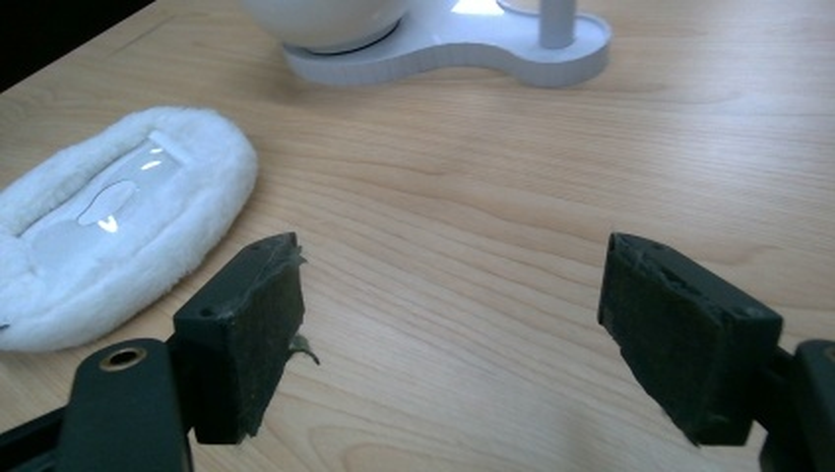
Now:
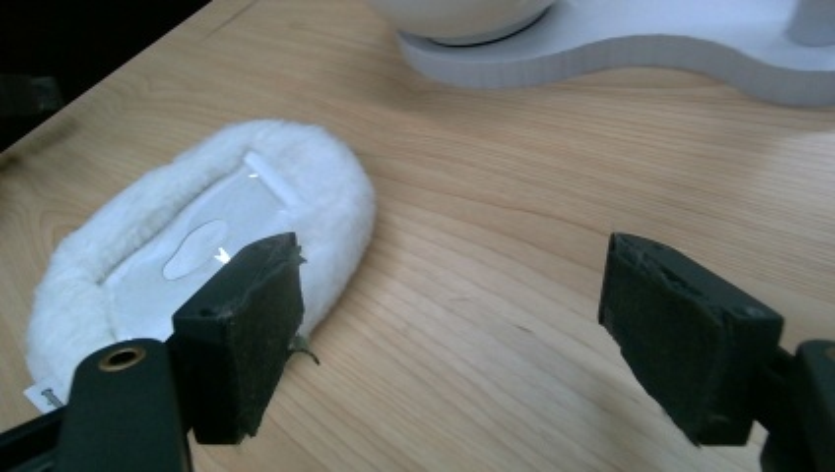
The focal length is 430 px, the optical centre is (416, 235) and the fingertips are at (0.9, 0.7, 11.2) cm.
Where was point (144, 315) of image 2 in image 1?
[60, 253]
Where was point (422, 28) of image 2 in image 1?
[302, 41]
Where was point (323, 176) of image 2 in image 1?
[214, 142]
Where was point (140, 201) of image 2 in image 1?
[55, 170]
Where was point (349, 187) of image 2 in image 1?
[235, 149]
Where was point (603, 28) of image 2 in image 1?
[429, 39]
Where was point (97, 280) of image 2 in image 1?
[15, 233]
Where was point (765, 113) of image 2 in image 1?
[530, 92]
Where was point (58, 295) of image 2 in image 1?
out of view
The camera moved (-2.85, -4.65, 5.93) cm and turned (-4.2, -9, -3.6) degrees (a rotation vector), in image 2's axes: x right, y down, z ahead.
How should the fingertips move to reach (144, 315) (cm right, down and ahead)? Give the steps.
In image 1: (60, 253)
Lens distortion: small
With the camera's turn undone = (60, 253) rotated by (4.2, 9, 3.6) degrees = (162, 203)
Parallax in y = 203 - 315 = -112 px
Pixels from centre = 203 - 235 = -32 px
Depth = (focal length * move down - pixels from centre * move ahead) / parallax = (430 * (-4.65) - (-32) * 5.93) / (-112) = (-1999.5 - (-189.76)) / (-112) = -1809.74 / (-112) = 16.2 cm
Right of the camera: about -10.4 cm
Down from the camera: about 3.1 cm
Offset = (right, down, depth) - fingertips = (-10.4, 3.1, 16.2) - (0.9, 0.7, 11.2) = (-11.3, 2.4, 5.0) cm
If I closed now, would that point be between the fingertips? no
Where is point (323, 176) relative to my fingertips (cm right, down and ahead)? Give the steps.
In image 1: (214, 142)
Lens distortion: small
With the camera's turn undone = (214, 142) rotated by (4.2, 9, 3.6) degrees = (295, 105)
Parallax in y = 105 - 176 = -71 px
Pixels from centre = 105 - 235 = -130 px
Depth = (focal length * move down - pixels from centre * move ahead) / parallax = (430 * (-4.65) - (-130) * 5.93) / (-71) = (-1999.5 - (-770.9)) / (-71) = -1228.6 / (-71) = 17.3 cm
Right of the camera = (x - centre x) * depth / focal length = (323 - 416) * 17.3 / 430 = -3.7 cm
Down from the camera = (y - centre y) * depth / focal length = (176 - 235) * 17.3 / 430 = -2.4 cm
Offset = (right, down, depth) - fingertips = (-3.7, -2.4, 17.3) - (0.9, 0.7, 11.2) = (-4.6, -3.1, 6.1) cm
If I closed now, would that point be between the fingertips? no
